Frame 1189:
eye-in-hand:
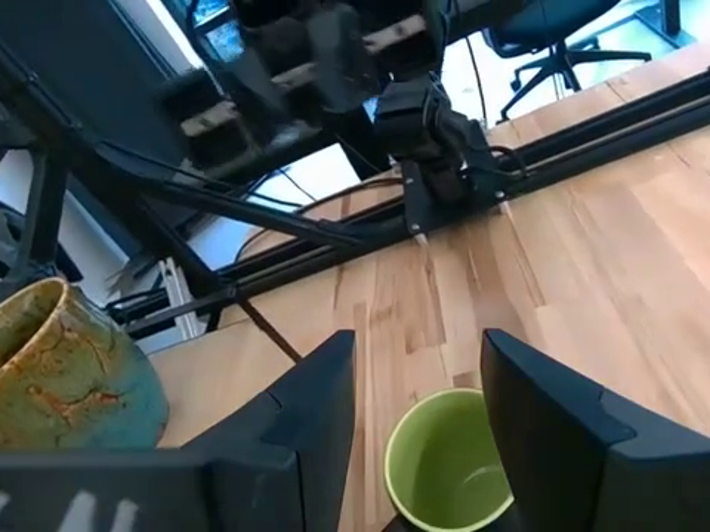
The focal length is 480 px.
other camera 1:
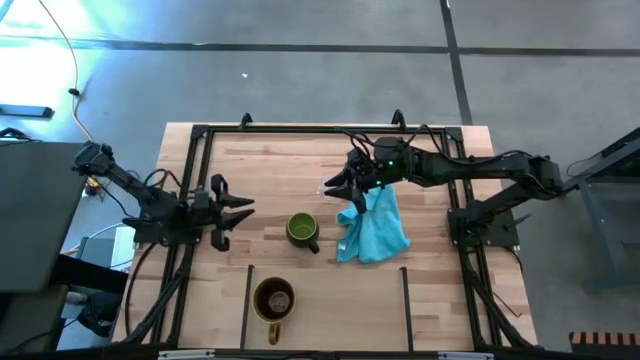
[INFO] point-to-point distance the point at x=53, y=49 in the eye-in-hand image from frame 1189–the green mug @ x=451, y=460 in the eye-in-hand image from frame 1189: 126.6 inches
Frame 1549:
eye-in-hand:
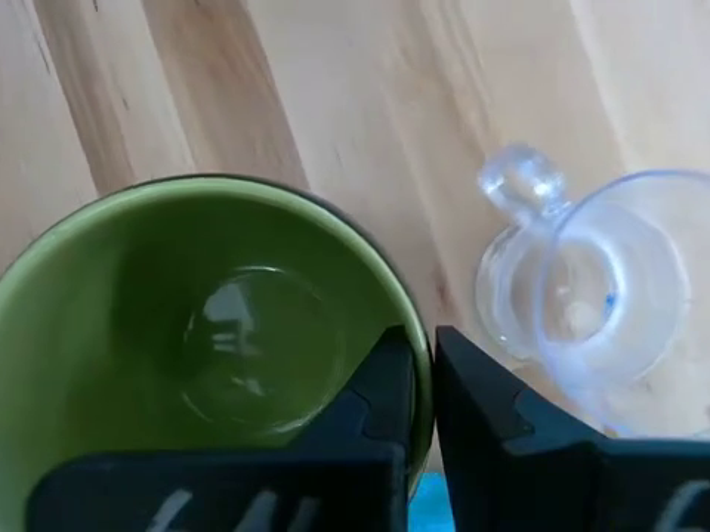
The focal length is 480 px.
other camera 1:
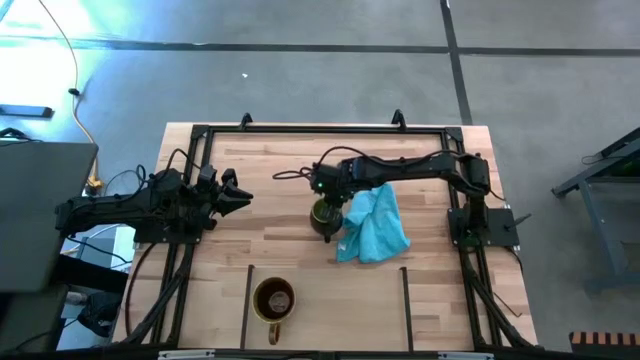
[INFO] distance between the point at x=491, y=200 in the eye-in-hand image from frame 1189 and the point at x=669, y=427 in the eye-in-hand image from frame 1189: 21.5 inches
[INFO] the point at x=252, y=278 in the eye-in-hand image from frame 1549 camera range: 5.6 inches
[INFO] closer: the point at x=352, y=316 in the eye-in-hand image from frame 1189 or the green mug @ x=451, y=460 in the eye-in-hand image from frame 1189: the green mug @ x=451, y=460 in the eye-in-hand image from frame 1189
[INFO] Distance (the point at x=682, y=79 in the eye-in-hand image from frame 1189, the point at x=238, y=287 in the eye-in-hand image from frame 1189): 25.8 inches
